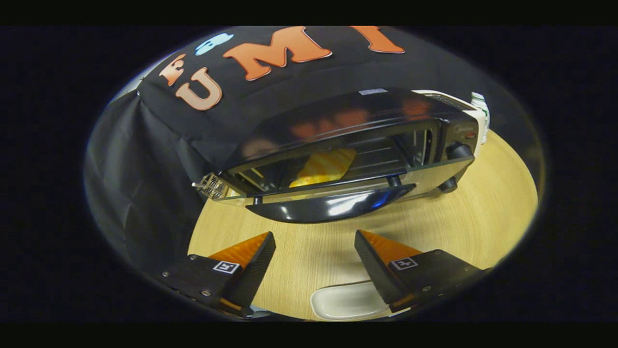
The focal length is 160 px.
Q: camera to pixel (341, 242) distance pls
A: 10.1 in.
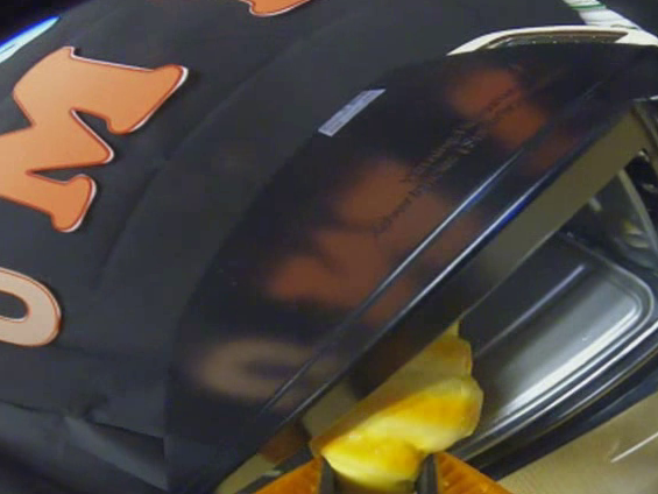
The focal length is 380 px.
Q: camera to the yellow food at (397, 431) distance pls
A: 4.1 in.
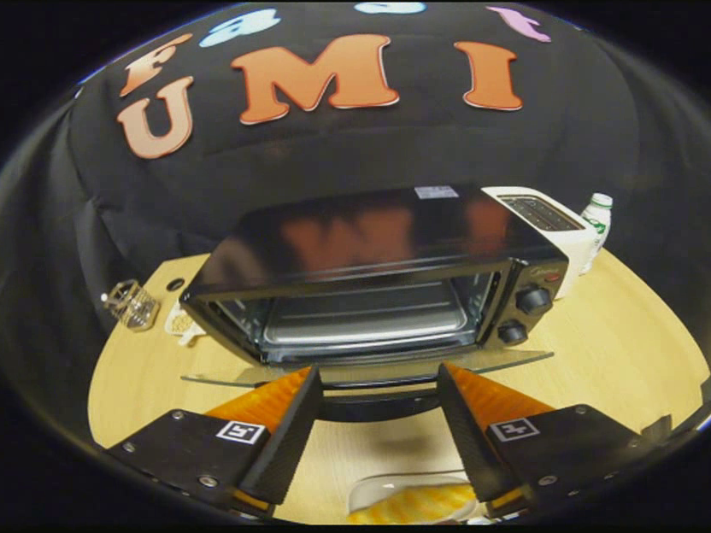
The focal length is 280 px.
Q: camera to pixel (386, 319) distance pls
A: 12.3 in.
